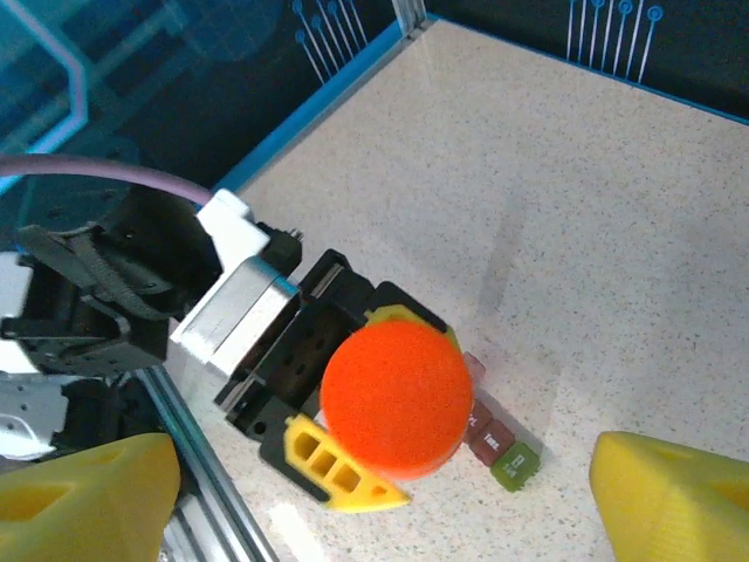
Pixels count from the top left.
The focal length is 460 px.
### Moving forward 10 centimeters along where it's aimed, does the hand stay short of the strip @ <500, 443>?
Yes.

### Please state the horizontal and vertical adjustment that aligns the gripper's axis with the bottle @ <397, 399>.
Right by 0.5 centimeters, down by 2.5 centimeters.

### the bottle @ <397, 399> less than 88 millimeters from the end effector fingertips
Yes.

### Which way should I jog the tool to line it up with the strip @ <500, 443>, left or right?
Right.

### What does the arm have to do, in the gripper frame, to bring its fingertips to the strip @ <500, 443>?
Right by 11.3 centimeters, down by 24.8 centimeters, forward by 24.9 centimeters.

